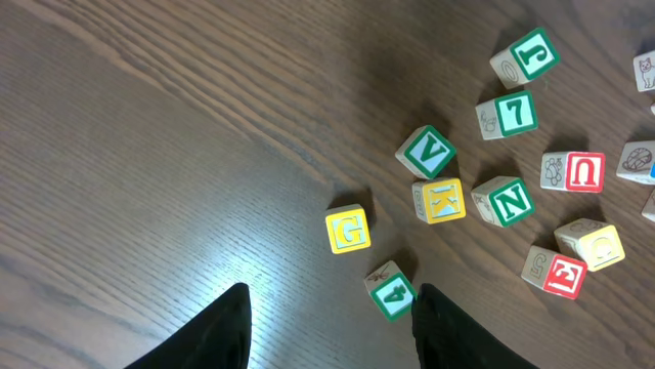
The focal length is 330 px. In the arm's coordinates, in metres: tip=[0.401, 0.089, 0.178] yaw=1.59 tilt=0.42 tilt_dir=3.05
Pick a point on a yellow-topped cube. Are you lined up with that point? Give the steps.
Yellow-topped cube: at (346, 223)
Where the gripper would land: (317, 217)
Offset right in the picture ≈ 0.022 m
Offset up in the picture ≈ 0.000 m
Picture right, in the arm's axes = (cos(yaw), sin(yaw)) = (cos(1.59), sin(1.59)) = (-0.019, 1.000)
Picture up, in the arm's axes = (-sin(yaw), cos(yaw)) = (-1.000, -0.019)
Move = offset right × picture right + offset up × picture up = 0.022 × (-0.019, 1.000) + 0.000 × (-1.000, -0.019) = (0.000, 0.022) m
Target = tip + move = (0.401, 0.089) + (0.000, 0.022) = (0.401, 0.111) m
Length of the move = √(0.000² + 0.022²) = 0.022 m
Lined up (within 0.02 m)? 0.022 ≥ 0.02, so no
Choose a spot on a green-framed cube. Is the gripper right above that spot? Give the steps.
Green-framed cube: at (426, 152)
Where the gripper would land: (317, 217)
Offset right in the picture ≈ 0.081 m
Offset up in the picture ≈ 0.053 m
Picture right, in the arm's axes = (cos(yaw), sin(yaw)) = (cos(1.59), sin(1.59)) = (-0.019, 1.000)
Picture up, in the arm's axes = (-sin(yaw), cos(yaw)) = (-1.000, -0.019)
Move = offset right × picture right + offset up × picture up = 0.081 × (-0.019, 1.000) + 0.053 × (-1.000, -0.019) = (-0.055, 0.080) m
Target = tip + move = (0.401, 0.089) + (-0.055, 0.080) = (0.346, 0.169) m
Length of the move = √((-0.055)² + 0.080²) = 0.097 m
Lined up (within 0.02 m)? 0.097 ≥ 0.02, so no
